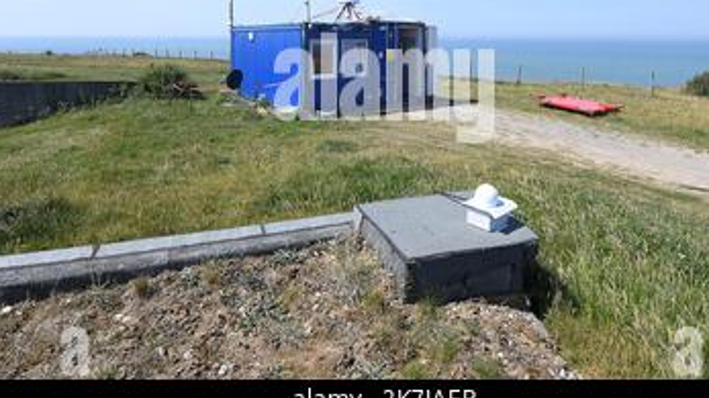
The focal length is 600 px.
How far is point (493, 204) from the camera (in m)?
3.646
